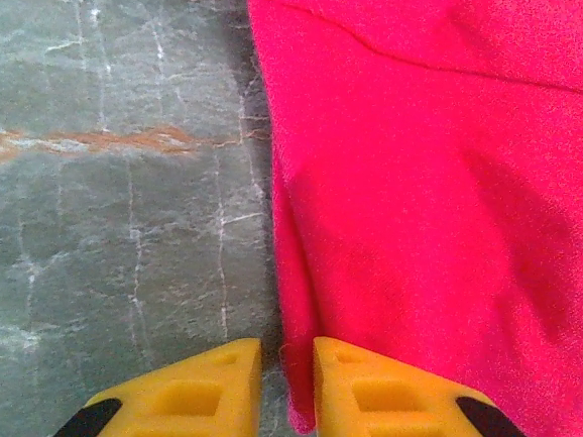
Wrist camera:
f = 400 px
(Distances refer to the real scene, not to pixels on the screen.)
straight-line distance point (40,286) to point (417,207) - 0.085 meters
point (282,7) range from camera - 0.082 meters
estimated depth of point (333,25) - 0.085 meters
